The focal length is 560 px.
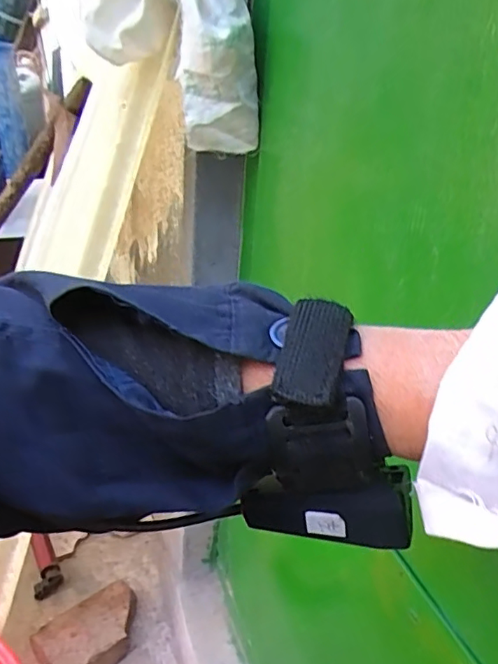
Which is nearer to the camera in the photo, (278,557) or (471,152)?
(471,152)

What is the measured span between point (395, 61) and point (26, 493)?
35.9cm

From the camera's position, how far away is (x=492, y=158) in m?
0.290

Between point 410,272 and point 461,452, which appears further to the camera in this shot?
point 410,272

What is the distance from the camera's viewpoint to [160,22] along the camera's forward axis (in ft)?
2.012

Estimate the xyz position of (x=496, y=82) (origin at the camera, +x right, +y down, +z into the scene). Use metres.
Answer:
(0.126, -0.124, 0.289)

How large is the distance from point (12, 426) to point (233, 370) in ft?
0.260

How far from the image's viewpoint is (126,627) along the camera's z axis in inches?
33.34

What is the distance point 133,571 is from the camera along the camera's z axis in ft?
3.259

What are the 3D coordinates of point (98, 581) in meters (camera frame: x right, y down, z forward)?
(-0.275, 0.457, 0.987)

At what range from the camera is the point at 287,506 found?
0.226 meters

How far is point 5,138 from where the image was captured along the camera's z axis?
2.662 meters

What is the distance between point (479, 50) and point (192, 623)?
82.1 centimetres

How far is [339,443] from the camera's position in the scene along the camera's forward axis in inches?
7.40

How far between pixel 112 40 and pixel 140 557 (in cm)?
84.3

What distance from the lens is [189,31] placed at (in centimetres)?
55.3

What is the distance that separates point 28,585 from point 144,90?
0.829 meters

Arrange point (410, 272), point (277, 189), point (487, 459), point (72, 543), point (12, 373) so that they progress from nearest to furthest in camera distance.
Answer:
point (487, 459) < point (12, 373) < point (410, 272) < point (277, 189) < point (72, 543)

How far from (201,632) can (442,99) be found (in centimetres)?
77.9

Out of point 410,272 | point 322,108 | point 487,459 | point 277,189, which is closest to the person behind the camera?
point 487,459

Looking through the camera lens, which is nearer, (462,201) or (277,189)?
(462,201)

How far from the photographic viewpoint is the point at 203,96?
1.852 feet

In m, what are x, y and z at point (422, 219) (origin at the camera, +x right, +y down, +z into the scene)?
(0.107, -0.068, 0.346)
